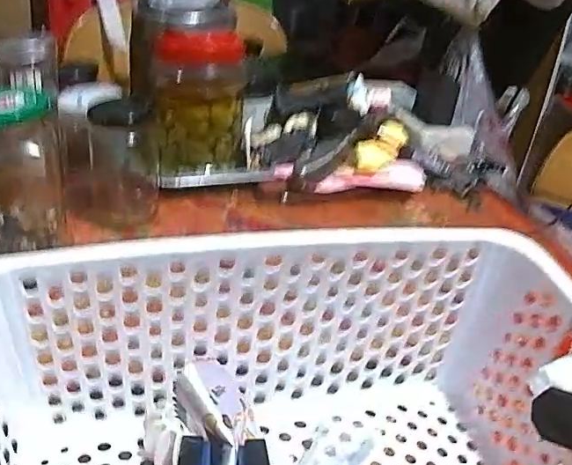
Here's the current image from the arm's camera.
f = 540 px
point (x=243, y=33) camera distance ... 93 centimetres.
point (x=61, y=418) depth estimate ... 27 centimetres.
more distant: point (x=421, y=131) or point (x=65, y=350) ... Point (x=421, y=131).
